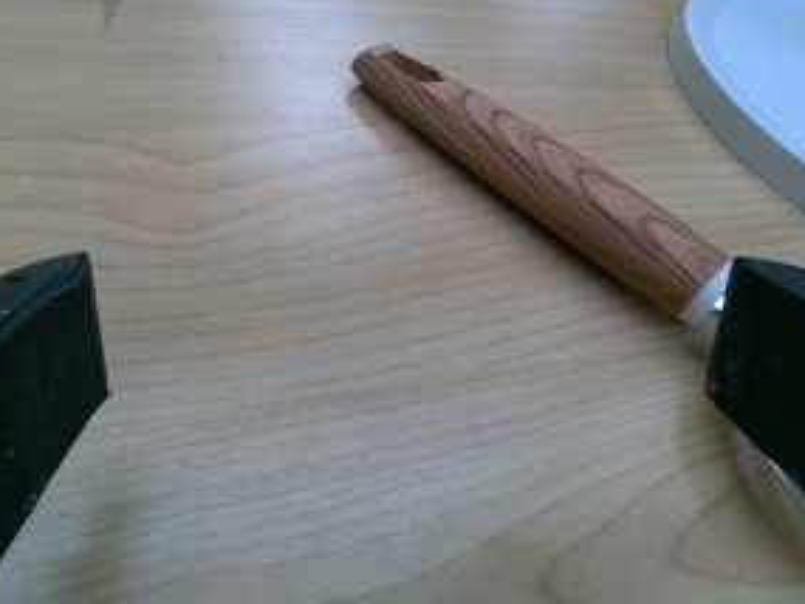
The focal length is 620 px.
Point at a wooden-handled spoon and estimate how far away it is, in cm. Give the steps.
Location: (543, 182)
Edge pixels: (523, 212), (570, 148)
Span in pixels = √((570 − 523)² + (212 − 148)²) = 79 px
Physical span ≈ 2.1 cm
Distance from the camera = focal length × physical span / span in pixels = 620 × 2.1 / 79 = 16.5 cm
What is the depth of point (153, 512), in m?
0.107
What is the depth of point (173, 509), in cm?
10.8
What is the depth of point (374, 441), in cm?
12.2
